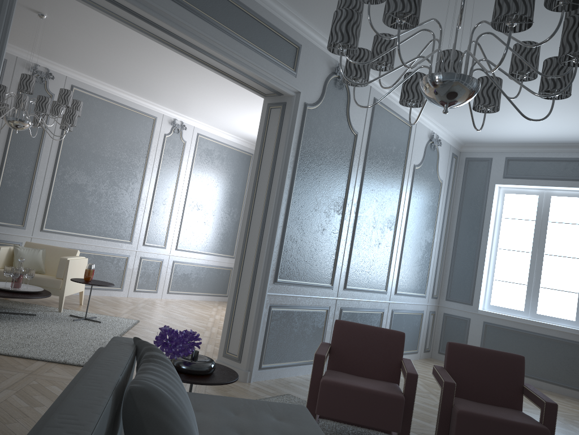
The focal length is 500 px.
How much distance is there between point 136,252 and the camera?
7.11 m

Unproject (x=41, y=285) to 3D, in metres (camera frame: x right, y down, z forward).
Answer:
(-2.51, 0.77, 5.07)

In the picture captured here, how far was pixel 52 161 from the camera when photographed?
20.0 feet

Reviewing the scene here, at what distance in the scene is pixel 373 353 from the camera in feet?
10.2

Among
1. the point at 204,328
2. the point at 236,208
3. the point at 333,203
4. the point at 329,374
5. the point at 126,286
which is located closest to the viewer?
the point at 329,374

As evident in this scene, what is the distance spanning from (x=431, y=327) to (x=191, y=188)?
4.05 m

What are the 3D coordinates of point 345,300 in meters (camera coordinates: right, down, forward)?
(0.52, 0.85, 4.65)

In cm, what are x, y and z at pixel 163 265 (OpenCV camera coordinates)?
(-188, 84, 749)

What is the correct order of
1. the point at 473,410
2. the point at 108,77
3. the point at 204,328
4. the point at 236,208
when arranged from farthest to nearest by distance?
the point at 236,208 > the point at 108,77 > the point at 204,328 > the point at 473,410

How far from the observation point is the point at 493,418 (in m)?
2.50

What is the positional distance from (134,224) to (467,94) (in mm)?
5913

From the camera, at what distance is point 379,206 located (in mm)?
5007

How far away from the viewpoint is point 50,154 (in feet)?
19.9

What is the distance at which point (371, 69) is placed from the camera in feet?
14.9

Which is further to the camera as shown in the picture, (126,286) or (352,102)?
(126,286)

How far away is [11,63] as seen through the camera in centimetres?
566

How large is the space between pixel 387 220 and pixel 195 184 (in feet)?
12.1

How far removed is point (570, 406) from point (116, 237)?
566 centimetres

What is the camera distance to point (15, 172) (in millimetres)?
5785

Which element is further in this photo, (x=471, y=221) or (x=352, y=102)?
(x=471, y=221)

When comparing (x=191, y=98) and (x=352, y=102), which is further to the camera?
(x=191, y=98)

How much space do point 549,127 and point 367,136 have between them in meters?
2.07

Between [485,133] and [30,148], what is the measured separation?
534 cm
